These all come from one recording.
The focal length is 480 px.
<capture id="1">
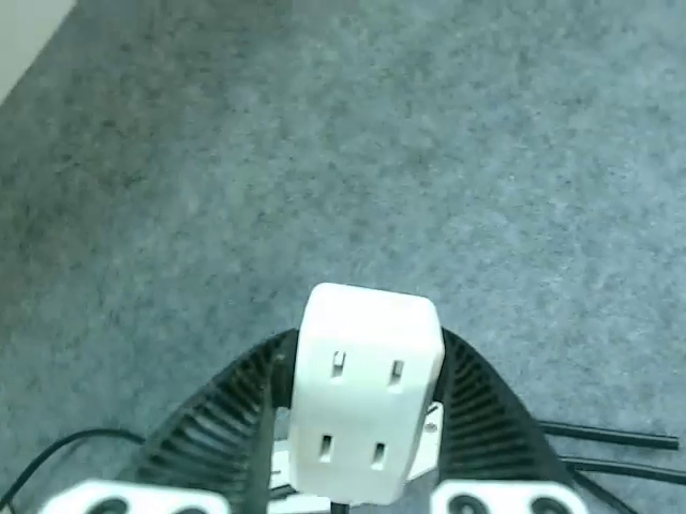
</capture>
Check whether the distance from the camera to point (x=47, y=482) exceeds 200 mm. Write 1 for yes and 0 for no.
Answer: 1
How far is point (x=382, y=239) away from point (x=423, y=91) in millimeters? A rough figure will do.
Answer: They're about 70 mm apart.
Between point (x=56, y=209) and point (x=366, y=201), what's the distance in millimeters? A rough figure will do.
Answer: My estimate is 173 mm.
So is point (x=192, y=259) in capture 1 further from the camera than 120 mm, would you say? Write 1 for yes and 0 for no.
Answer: 1
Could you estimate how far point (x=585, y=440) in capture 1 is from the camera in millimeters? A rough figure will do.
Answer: That's 214 mm.
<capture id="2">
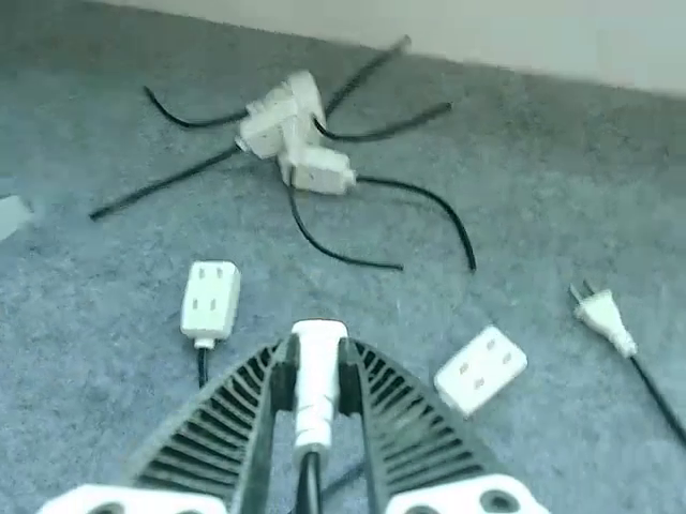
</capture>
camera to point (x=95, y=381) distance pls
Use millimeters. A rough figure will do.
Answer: It's about 308 mm away.
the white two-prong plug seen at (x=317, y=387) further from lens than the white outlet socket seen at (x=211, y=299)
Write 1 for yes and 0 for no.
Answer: 0
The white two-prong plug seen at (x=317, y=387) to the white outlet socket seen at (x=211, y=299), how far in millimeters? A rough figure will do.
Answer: Around 211 mm, point to point.
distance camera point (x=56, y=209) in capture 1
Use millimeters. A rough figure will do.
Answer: Somewhere near 266 mm.
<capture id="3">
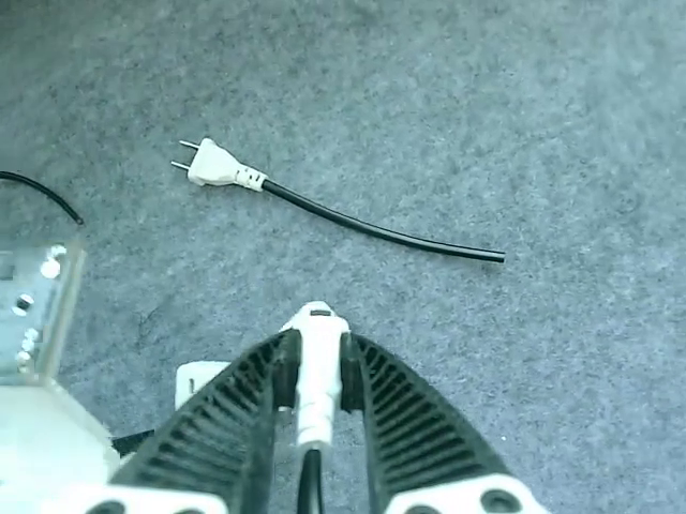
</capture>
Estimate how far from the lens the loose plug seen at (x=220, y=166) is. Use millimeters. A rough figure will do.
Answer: Looks like 255 mm.
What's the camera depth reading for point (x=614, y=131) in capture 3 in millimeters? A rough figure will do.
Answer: 251 mm from the camera.
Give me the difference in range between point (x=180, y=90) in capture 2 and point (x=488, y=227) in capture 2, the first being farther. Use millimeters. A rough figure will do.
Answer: Something like 94 mm.
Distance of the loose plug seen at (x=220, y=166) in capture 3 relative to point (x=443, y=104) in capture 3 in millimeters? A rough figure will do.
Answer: They're about 124 mm apart.
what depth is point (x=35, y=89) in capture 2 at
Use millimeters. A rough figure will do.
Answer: The camera is 457 mm from point (x=35, y=89) in capture 2.
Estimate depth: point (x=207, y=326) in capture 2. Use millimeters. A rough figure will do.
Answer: It's about 302 mm away.
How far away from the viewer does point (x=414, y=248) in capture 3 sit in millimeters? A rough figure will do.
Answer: Close to 254 mm.
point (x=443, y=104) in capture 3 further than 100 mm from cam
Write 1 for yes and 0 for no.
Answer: 1
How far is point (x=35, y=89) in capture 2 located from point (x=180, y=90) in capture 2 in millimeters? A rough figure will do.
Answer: Best guess: 143 mm.
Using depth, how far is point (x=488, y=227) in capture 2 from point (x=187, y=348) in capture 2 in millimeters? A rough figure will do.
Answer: Around 224 mm, point to point.
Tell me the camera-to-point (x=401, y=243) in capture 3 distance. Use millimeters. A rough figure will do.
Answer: Point (x=401, y=243) in capture 3 sits about 253 mm away.
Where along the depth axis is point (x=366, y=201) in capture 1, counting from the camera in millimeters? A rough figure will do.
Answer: Approximately 228 mm.
